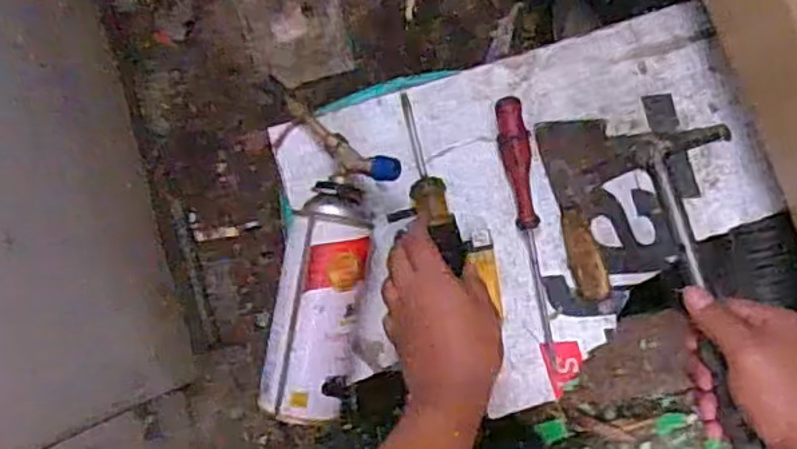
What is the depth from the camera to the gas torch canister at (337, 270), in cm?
63.0
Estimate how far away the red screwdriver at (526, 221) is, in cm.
64.6
